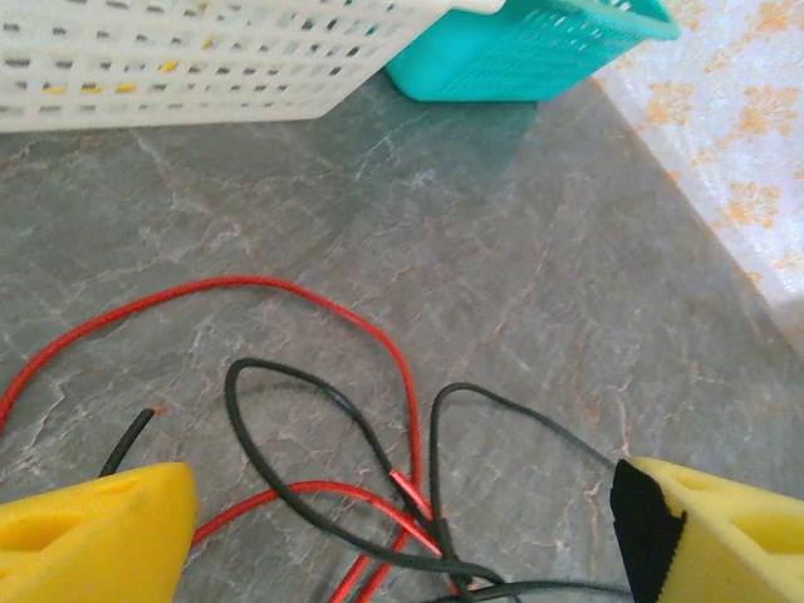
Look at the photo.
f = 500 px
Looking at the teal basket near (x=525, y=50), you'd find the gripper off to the left in this shot.
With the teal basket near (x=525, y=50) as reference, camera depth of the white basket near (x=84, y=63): closer.
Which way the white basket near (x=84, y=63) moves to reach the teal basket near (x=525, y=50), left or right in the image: right.
